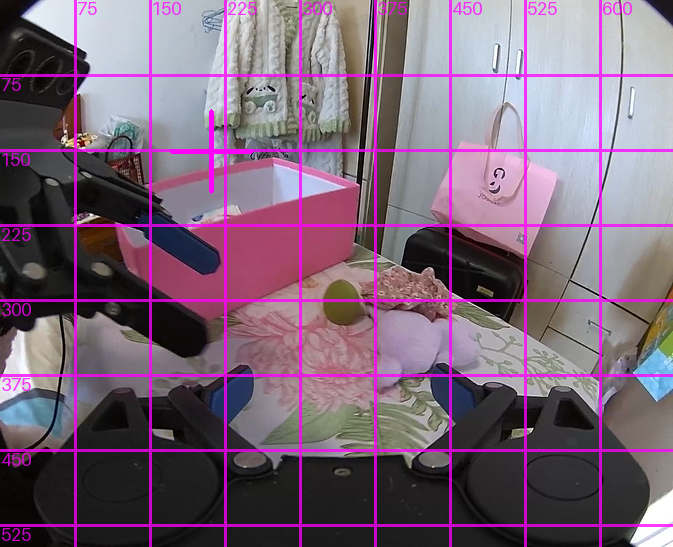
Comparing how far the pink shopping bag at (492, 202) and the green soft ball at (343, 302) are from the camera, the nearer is the green soft ball.
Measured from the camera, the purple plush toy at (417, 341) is 27 cm away.
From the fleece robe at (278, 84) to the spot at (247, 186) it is 69 cm.
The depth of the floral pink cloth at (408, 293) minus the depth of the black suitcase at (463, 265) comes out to -48 cm.
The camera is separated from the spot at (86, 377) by 23 cm.
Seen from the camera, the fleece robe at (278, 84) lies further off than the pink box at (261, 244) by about 57 cm.
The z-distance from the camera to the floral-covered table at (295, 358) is 29 cm.
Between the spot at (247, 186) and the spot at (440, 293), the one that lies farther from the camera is the spot at (247, 186).
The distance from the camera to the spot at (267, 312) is 34 cm.
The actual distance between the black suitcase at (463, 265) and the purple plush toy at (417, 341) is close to 60 cm.
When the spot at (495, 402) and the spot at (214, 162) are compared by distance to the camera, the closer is the spot at (495, 402).
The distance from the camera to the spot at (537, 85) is 60 cm.
